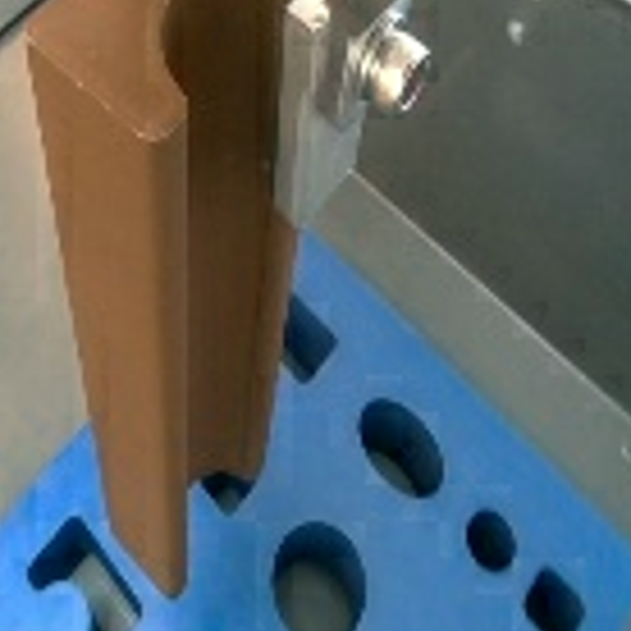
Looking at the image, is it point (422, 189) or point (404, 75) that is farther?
point (422, 189)

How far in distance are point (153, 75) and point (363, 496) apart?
26.9 cm

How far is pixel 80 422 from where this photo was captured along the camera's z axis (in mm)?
395

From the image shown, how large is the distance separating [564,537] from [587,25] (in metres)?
0.186

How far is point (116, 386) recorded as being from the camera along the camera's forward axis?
5.84 inches

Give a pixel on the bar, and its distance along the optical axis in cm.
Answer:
(148, 230), 11.1 cm

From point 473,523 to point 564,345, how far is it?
13.1 cm

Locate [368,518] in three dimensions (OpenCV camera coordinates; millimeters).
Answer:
(24, 72, 348)

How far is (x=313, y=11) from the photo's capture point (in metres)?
0.107

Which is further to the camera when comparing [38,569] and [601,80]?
[601,80]

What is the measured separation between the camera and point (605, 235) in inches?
16.03

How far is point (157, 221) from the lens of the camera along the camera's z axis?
10.9 cm

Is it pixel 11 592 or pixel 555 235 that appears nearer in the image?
pixel 11 592

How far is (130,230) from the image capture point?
4.47 inches

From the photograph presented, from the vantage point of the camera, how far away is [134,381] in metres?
0.142

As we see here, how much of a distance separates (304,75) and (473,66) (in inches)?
12.78

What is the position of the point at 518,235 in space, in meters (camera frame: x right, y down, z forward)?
(0.118, -0.036, 0.441)

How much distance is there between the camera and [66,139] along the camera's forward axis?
11.1cm

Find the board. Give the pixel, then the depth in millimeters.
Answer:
(422, 619), 334 millimeters
